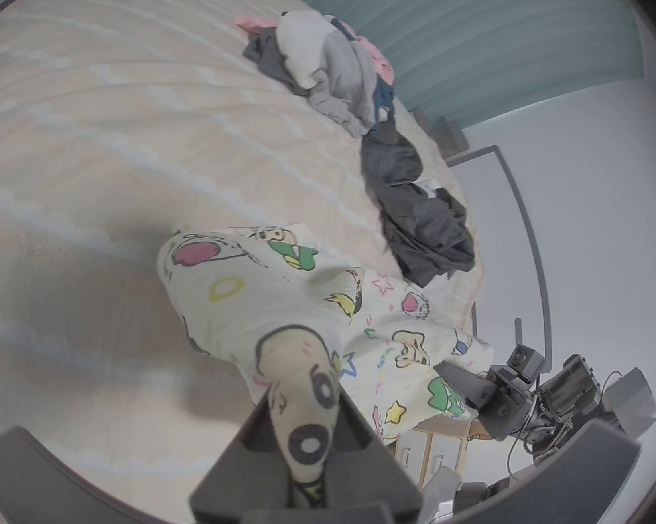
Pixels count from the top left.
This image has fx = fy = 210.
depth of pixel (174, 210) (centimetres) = 13.4
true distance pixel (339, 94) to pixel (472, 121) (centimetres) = 175.3
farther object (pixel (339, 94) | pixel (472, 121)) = pixel (472, 121)
